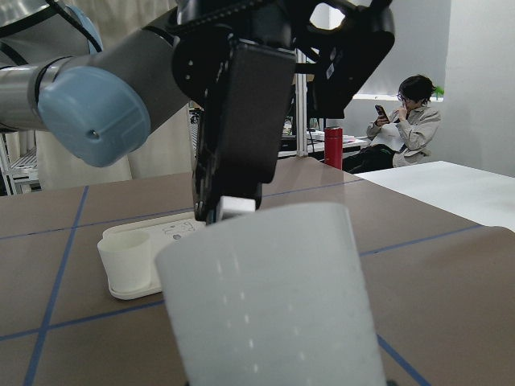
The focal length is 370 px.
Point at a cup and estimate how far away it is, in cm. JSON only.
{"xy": [265, 297], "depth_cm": 11.0}
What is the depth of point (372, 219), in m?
0.818
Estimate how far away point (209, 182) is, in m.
0.235
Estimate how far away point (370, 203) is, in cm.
91.5
